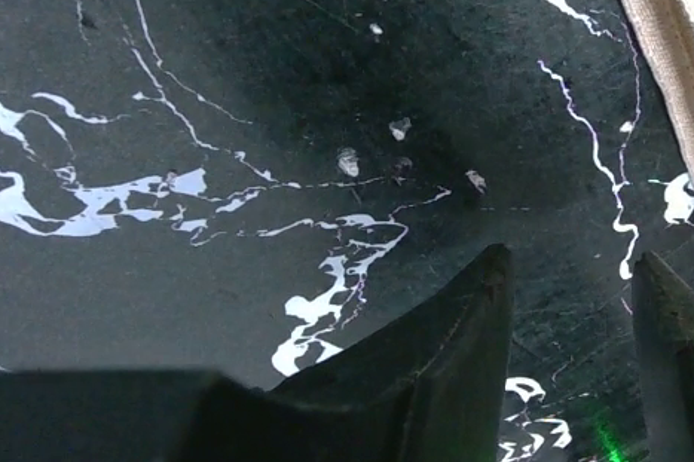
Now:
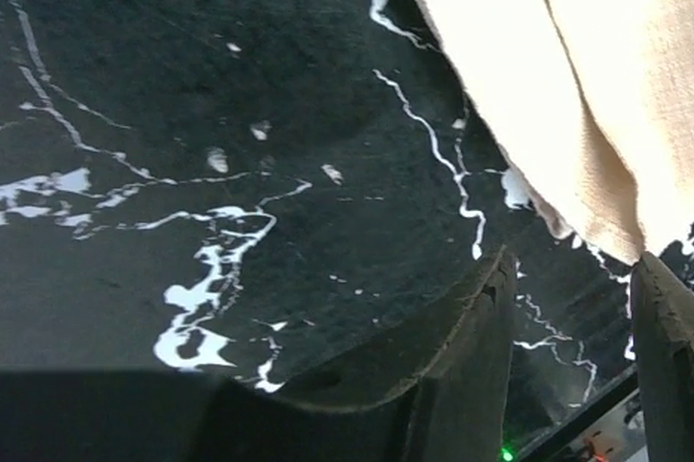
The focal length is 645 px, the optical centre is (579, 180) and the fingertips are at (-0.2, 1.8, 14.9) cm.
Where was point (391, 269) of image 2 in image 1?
[528, 285]
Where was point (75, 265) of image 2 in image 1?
[191, 272]
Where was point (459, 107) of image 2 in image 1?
[631, 108]
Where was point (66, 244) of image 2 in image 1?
[181, 250]
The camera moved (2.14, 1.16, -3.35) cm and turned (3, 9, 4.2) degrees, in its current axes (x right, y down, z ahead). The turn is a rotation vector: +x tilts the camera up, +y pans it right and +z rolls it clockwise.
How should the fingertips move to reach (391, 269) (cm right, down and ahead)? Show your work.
In image 1: (528, 285)
Lens distortion: small
Corrected for the turn = (528, 285) rotated by (-3, -9, -4.2) degrees = (432, 330)
Parallax in y = 330 − 269 = 61 px
Pixels from centre = 330 − 180 = 150 px
Depth = (focal length × move down − pixels from centre × move ahead) ÷ parallax = (645 × 1.16 − 150 × (-3.35)) ÷ 61 = (748.2 − (-502.5)) ÷ 61 = 1250.7 ÷ 61 = 20.5 cm
Right of the camera = (x − centre x) × depth ÷ focal length = (391 − 579) × 20.5 ÷ 645 = -6.0 cm
Down from the camera = (y − centre y) × depth ÷ focal length = (269 − 180) × 20.5 ÷ 645 = 2.8 cm
Offset = (right, down, depth) − fingertips = (-6.0, 2.8, 20.5) − (-0.2, 1.8, 14.9) = (-5.8, 1.0, 5.6) cm
Would closing now pinch that exact spot? no
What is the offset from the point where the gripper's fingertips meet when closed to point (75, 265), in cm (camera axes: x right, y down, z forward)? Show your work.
In image 1: (191, 272)
Lens distortion: small
Corrected for the turn = (191, 272) rotated by (-3, -9, -4.2) degrees = (42, 356)
Parallax in y = 356 − 265 = 91 px
Pixels from centre = 356 − 180 = 176 px
Depth = (focal length × move down − pixels from centre × move ahead) ÷ parallax = (645 × 1.16 − 176 × (-3.35)) ÷ 91 = (748.2 − (-589.6)) ÷ 91 = 1337.8 ÷ 91 = 14.7 cm
Right of the camera ≈ -11.7 cm
Down from the camera ≈ 2.0 cm
Offset = (right, down, depth) − fingertips = (-11.7, 2.0, 14.7) − (-0.2, 1.8, 14.9) = (-11.5, 0.2, -0.2) cm
Would closing now pinch that exact spot? no
